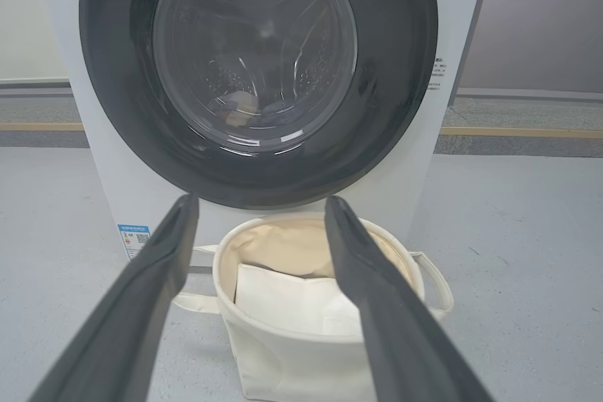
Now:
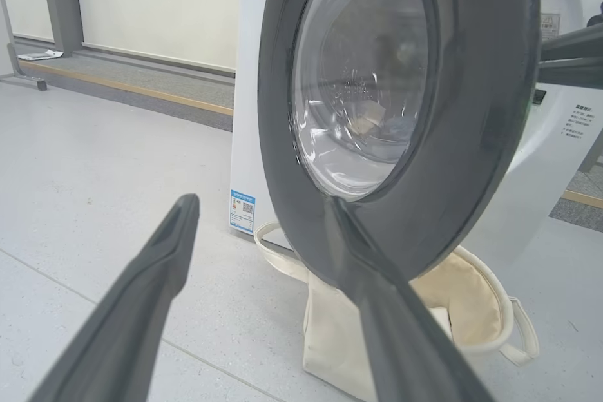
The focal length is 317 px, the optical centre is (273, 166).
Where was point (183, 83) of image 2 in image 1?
[42, 106]
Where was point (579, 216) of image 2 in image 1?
[456, 147]
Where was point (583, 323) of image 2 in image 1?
[481, 244]
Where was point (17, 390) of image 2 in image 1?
out of view
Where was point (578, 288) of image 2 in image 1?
[469, 213]
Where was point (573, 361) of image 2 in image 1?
[481, 284]
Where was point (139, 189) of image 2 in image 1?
[12, 251]
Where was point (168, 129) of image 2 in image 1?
[37, 165]
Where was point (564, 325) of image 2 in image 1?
[467, 252]
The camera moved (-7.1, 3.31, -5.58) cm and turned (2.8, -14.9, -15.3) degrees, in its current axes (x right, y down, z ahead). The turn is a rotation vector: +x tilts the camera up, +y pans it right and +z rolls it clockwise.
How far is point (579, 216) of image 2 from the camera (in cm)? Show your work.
Match in image 1: (456, 147)
Lens distortion: too large to triangulate
Depth by eye ≈ 103.6 cm
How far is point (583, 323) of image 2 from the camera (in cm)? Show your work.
Match in image 1: (481, 244)
Lens distortion: too large to triangulate
Depth by eye ≈ 67.9 cm
